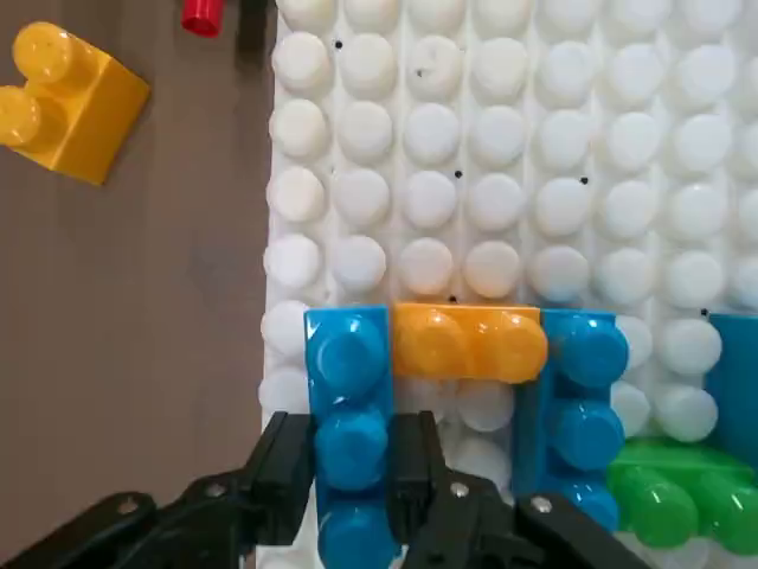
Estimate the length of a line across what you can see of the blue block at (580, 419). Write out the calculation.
Real size ≈ 4.6 cm
Opposite edges: (515, 414), (619, 422)
Size in the image = √((619 − 515)² + (422 − 414)²) = 104 px
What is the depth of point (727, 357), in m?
0.209
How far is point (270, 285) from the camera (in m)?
0.227
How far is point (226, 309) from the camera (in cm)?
25.5
